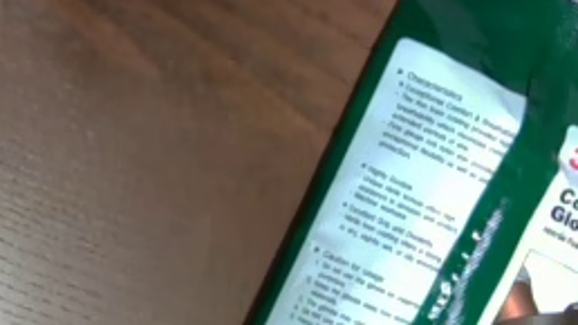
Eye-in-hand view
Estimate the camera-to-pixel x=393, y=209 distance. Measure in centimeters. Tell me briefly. Estimated at 26.5cm.
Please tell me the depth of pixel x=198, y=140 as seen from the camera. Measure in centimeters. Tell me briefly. Pixel x=198, y=140 sits about 25.2cm away.
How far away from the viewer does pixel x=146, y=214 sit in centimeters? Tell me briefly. I'd say 25.0cm.
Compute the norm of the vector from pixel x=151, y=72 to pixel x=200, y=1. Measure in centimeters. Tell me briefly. It comes to 2.9cm.
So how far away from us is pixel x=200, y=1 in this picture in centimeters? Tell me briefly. The depth is 24.7cm.
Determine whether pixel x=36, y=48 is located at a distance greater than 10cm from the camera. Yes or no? Yes
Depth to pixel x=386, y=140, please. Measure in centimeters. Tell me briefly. Pixel x=386, y=140 sits about 26.3cm away.
